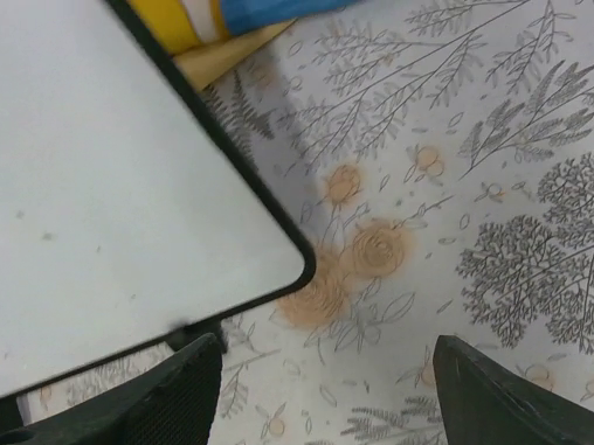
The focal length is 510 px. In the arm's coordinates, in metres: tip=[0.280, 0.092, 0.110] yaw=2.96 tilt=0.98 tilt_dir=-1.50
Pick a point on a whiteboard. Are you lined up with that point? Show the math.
Whiteboard: at (53, 227)
Spot straight below the gripper: (408, 334)
Error right in the image ≈ -0.122 m
Error up in the image ≈ 0.045 m
Image right, in the arm's axes = (cos(yaw), sin(yaw)) = (cos(2.96), sin(2.96)) = (-0.984, 0.181)
Image up, in the arm's axes = (-sin(yaw), cos(yaw)) = (-0.181, -0.984)
Move = error right × image right + error up × image up = -0.122 × (-0.984, 0.181) + 0.045 × (-0.181, -0.984) = (0.112, -0.066) m
Target = tip + move = (0.280, 0.092) + (0.112, -0.066) = (0.392, 0.026) m
Distance to move = √(0.112² + (-0.066)²) = 0.130 m
Lined up (within 0.02 m)? 0.130 ≥ 0.02, so no
